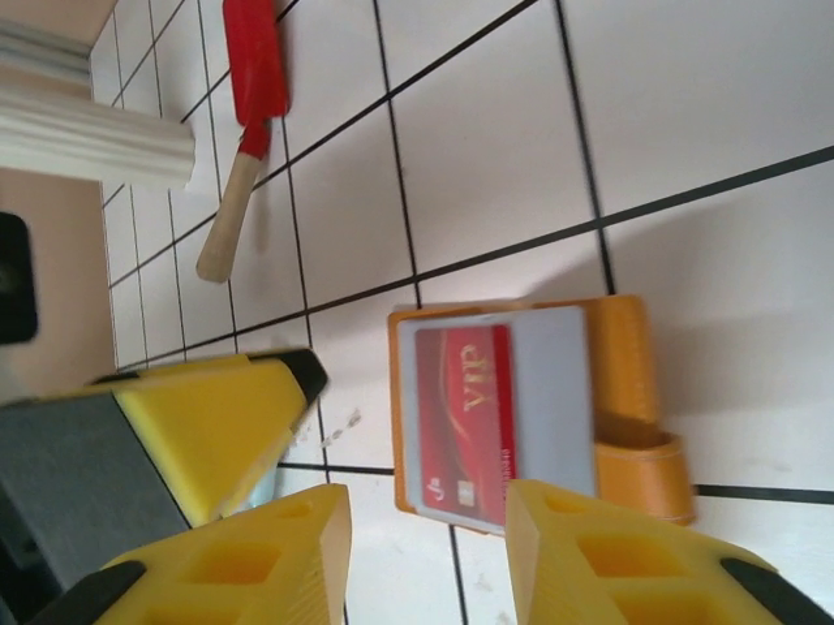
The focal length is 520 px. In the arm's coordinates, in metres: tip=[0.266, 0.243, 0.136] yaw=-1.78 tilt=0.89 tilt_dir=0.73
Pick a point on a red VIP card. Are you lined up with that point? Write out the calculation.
Red VIP card: at (464, 363)
Where the gripper would land if lowered straight down: (624, 432)
Gap right in the image ≈ -0.084 m
Gap up in the image ≈ 0.015 m
Image right, in the arm's axes = (cos(yaw), sin(yaw)) = (cos(-1.78), sin(-1.78)) = (-0.208, -0.978)
Image up, in the arm's axes = (-sin(yaw), cos(yaw)) = (0.978, -0.208)
Move = gap right × image right + gap up × image up = -0.084 × (-0.208, -0.978) + 0.015 × (0.978, -0.208) = (0.032, 0.079) m
New position = tip + move = (0.266, 0.243) + (0.032, 0.079) = (0.298, 0.322) m
Distance to move = √(0.032² + 0.079²) = 0.085 m
Lined up (within 0.02 m)? 0.085 ≥ 0.02, so no
